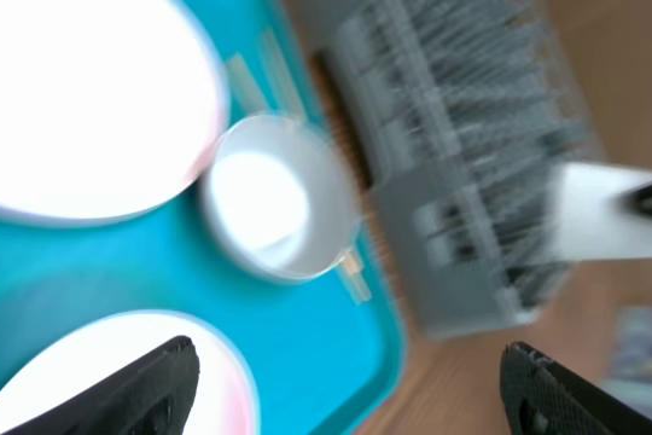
> Is the teal tray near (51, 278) to the gripper's left or to its right? Reply in plain English.
I'm going with left.
> Work out how far the teal tray is from the camera's viewpoint. (Unit: centimeters) Reply in plain English.
Roughly 21.0 centimeters.
